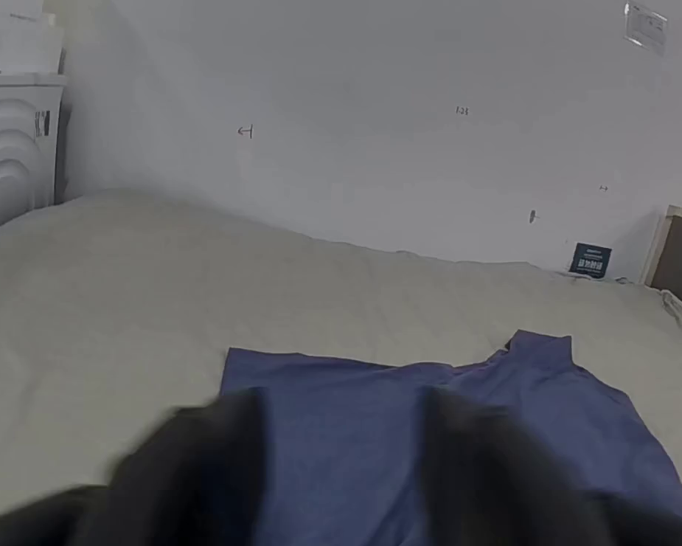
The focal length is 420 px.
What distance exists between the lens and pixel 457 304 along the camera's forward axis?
3.090 feet

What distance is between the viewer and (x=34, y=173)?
3.222ft

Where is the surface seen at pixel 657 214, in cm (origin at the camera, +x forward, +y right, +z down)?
(135.0, 126.2, -18.6)

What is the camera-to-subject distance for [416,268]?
113.8cm

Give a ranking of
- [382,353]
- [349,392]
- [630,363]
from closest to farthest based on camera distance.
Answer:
1. [349,392]
2. [382,353]
3. [630,363]

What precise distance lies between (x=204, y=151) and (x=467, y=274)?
0.874m

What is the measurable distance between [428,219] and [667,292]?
897 millimetres

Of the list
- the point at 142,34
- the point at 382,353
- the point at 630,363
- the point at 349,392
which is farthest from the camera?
the point at 142,34

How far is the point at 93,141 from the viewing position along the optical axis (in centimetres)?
118.7

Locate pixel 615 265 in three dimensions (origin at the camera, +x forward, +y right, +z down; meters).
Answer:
(1.417, 1.070, 0.007)

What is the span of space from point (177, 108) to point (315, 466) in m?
1.129

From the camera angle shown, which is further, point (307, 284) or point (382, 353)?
point (307, 284)

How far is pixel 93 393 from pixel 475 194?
1.199 metres

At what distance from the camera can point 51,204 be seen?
1119 millimetres

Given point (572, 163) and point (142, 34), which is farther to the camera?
point (572, 163)

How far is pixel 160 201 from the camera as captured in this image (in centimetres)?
117.0

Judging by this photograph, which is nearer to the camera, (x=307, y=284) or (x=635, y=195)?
(x=307, y=284)

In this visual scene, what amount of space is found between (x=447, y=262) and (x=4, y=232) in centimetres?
117.6

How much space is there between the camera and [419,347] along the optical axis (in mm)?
730

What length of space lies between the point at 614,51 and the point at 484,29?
20.68 inches

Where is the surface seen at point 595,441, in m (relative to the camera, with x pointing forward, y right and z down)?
(0.524, 0.372, 0.265)

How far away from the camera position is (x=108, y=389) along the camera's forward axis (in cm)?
45.6

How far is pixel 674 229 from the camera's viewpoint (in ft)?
4.064
